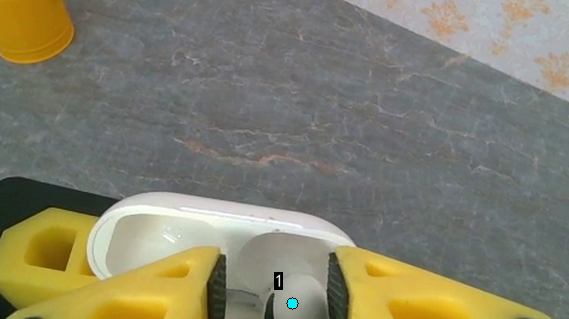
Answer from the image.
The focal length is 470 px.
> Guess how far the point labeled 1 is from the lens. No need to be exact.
0.09 m
